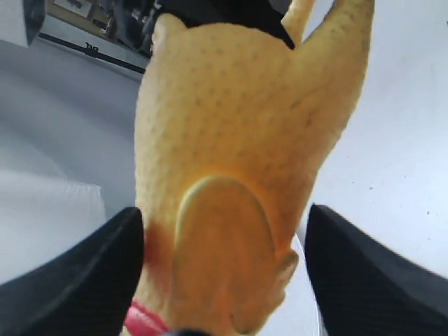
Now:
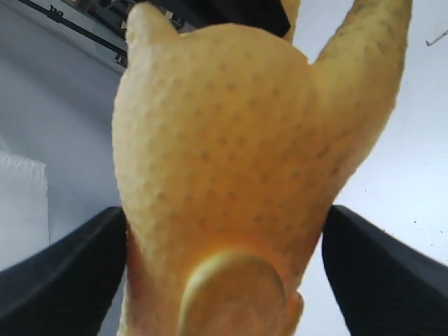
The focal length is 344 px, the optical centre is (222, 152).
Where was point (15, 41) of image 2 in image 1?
[60, 79]
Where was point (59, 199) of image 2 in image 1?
hidden
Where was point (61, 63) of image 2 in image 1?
[103, 92]
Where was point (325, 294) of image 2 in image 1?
hidden
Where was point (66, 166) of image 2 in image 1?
[118, 186]
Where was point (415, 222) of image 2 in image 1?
out of view
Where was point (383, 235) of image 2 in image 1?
on the gripper
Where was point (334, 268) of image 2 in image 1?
on the gripper
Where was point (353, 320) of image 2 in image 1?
on the gripper
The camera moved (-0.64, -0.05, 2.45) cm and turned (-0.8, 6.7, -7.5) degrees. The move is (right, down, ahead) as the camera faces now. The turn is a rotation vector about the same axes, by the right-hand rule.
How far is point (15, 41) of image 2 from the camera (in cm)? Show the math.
Match in image 1: (60, 79)
Lens distortion: small
With the camera's turn undone = (60, 79) rotated by (0.8, -6.7, 7.5) degrees = (19, 44)
Shift in x = 19 - 15 = 4 px, too small to triangulate
Depth by eye: about 78.4 cm
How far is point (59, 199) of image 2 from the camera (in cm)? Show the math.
Match in image 1: hidden, so can't triangulate
Depth by eye: about 73.7 cm
